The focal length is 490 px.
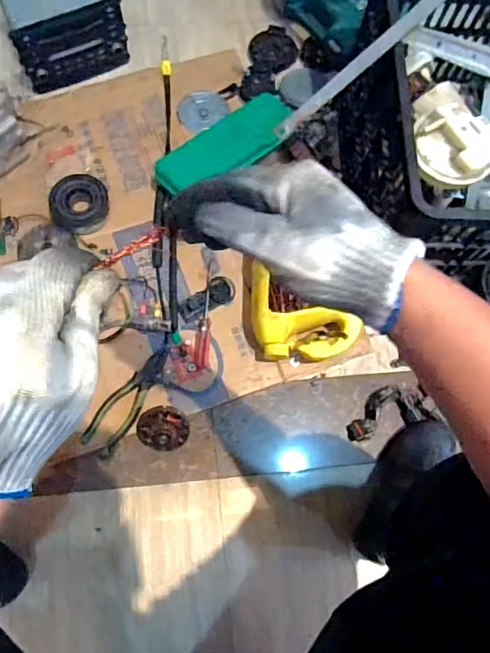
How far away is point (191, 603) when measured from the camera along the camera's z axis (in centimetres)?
70.8

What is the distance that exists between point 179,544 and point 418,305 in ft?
1.967

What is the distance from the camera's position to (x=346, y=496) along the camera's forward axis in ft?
2.614

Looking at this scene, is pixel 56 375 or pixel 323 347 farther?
pixel 323 347

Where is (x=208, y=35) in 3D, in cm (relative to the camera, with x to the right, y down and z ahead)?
(-8.3, -62.8, 111.9)

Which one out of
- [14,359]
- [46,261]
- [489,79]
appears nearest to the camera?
[14,359]

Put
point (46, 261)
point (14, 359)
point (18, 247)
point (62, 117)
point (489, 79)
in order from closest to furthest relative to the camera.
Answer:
point (14, 359) → point (46, 261) → point (489, 79) → point (18, 247) → point (62, 117)

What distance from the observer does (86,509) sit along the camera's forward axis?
29.67 inches

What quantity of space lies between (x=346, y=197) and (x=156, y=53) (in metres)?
0.953

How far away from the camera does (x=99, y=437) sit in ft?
2.506

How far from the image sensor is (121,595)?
28.19 inches

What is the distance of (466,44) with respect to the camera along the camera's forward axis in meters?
0.724

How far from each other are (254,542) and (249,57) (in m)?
0.962

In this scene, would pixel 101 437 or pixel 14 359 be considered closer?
pixel 14 359

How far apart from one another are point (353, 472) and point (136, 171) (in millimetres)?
683

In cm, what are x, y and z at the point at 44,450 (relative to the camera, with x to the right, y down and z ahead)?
(-10.6, 6.6, 25.1)

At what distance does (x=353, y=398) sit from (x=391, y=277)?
59.0 cm

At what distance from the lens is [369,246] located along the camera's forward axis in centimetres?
28.9

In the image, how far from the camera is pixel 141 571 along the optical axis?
719 millimetres

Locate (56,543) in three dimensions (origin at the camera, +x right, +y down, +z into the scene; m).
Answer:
(-0.288, 0.333, 0.713)

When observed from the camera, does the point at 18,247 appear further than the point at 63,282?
Yes

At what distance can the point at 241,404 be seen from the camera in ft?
2.702

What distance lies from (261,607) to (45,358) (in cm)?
64.3
